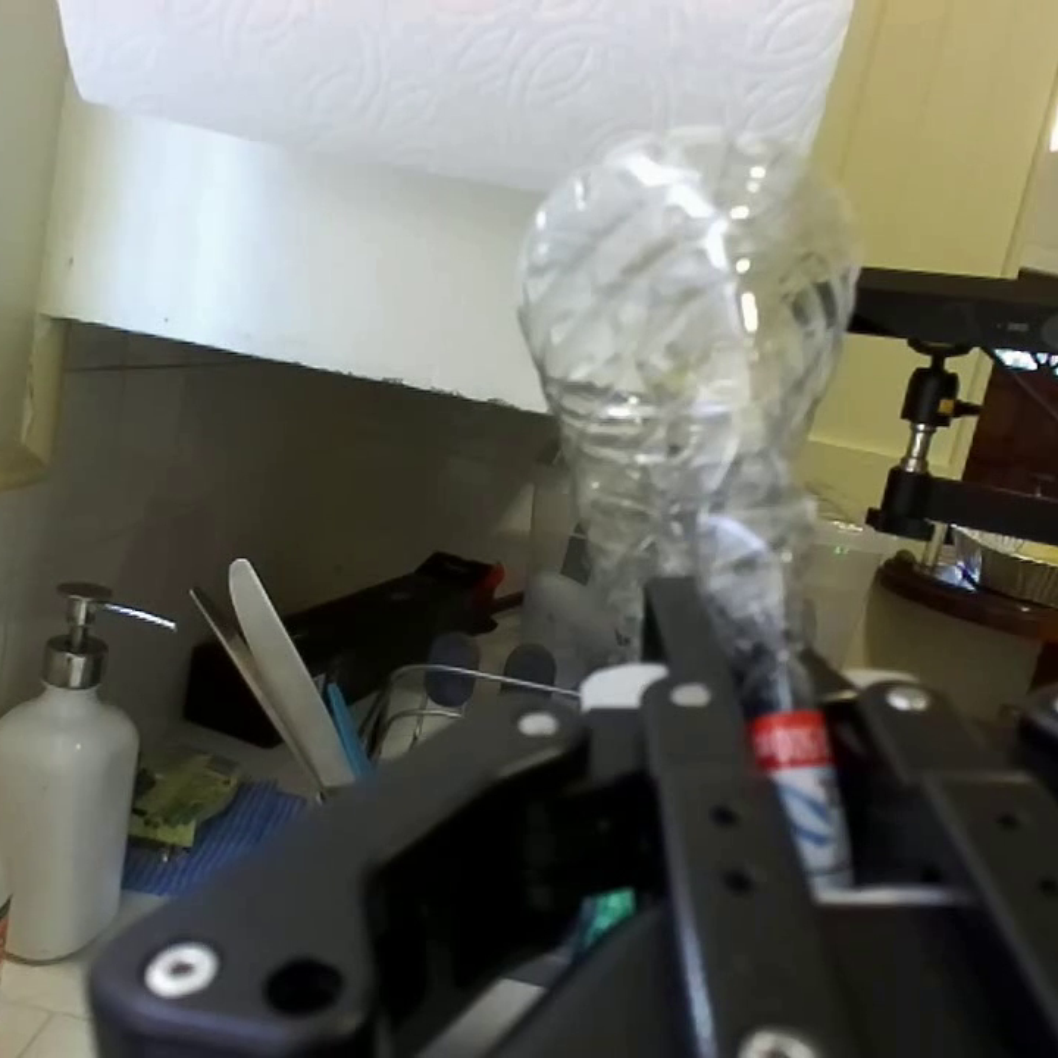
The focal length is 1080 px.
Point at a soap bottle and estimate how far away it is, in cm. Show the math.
Pixel: (62, 769)
Endpoints: (26, 960), (101, 586)
Span in the image = sqrt((101 - 26)**2 + (960 - 586)**2) = 381 px
True span ~ 21.6 cm
Distance from the camera = focal length * true span / span in the image = 1080 * 21.6 / 381 = 61.2 cm
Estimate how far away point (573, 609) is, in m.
1.02
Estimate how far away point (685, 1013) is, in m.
0.07
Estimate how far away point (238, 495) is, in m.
1.00
